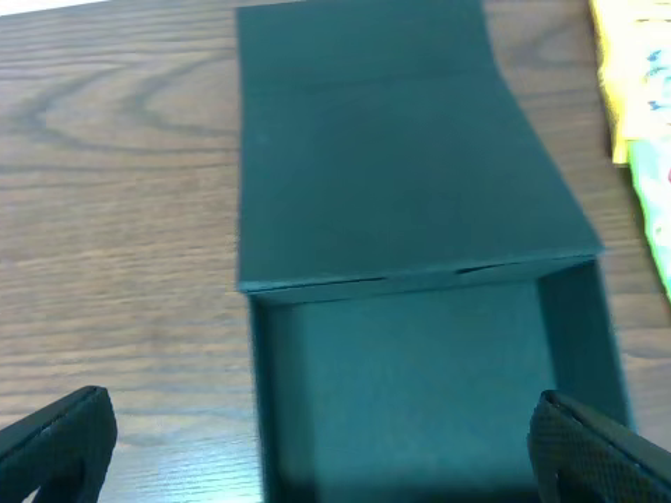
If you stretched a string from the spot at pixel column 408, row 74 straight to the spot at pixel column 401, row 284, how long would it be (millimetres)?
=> 181 mm
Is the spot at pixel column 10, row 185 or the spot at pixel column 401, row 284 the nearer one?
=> the spot at pixel column 401, row 284
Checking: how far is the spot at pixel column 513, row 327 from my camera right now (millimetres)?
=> 321 mm
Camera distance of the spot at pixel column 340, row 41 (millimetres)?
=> 362 mm
